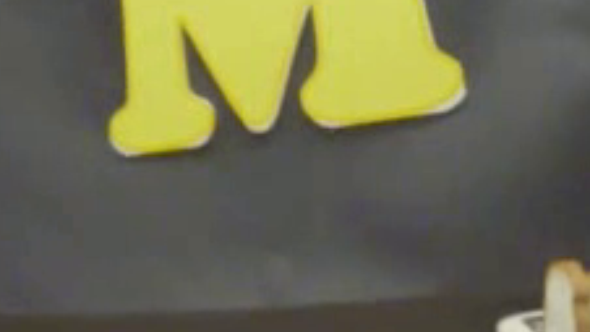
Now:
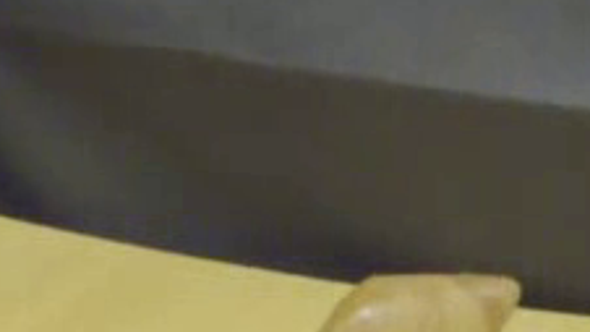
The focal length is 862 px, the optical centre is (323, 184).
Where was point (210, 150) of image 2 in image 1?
out of view
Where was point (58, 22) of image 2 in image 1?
out of view
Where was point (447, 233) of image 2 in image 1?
out of view
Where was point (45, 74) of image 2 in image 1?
out of view
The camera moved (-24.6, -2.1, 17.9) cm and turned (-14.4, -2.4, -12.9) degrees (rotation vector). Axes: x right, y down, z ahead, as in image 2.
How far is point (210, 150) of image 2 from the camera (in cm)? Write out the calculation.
In image 1: out of view, so can't triangulate
Depth by eye ≈ 77.2 cm
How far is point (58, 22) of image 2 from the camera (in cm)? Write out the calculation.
In image 1: out of view, so can't triangulate
Depth by eye ≈ 80.6 cm
